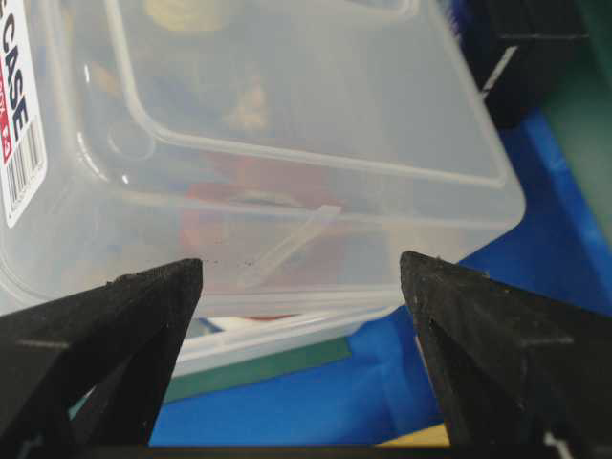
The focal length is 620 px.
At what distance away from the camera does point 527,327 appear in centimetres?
9.3

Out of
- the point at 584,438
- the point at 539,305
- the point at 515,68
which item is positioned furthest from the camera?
the point at 515,68

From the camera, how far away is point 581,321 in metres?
0.095

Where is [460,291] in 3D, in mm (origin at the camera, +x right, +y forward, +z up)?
(28, 112, -9)

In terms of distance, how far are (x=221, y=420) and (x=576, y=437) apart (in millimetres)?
269

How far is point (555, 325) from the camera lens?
9.3 cm

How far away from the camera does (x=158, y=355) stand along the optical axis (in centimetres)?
13.1

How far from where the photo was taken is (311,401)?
0.335 metres

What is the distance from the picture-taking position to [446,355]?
0.127 metres

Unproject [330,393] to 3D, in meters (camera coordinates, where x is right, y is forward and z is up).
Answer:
(0.015, 0.338, -0.084)

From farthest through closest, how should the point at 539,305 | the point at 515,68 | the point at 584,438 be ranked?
the point at 515,68, the point at 539,305, the point at 584,438

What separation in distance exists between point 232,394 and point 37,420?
0.841 ft

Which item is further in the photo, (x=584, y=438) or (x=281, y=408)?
(x=281, y=408)

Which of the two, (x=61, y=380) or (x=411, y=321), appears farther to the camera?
(x=411, y=321)

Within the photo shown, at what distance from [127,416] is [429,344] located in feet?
0.207

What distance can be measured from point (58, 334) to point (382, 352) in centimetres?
27.7

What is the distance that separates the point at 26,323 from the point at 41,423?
19 mm

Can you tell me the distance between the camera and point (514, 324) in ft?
0.310

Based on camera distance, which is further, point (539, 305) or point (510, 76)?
point (510, 76)

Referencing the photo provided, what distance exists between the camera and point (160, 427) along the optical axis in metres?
0.320

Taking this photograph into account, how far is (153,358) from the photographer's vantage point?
0.130 m

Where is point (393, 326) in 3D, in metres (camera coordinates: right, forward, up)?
(0.053, 0.359, -0.051)

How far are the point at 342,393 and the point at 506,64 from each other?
19.2 cm
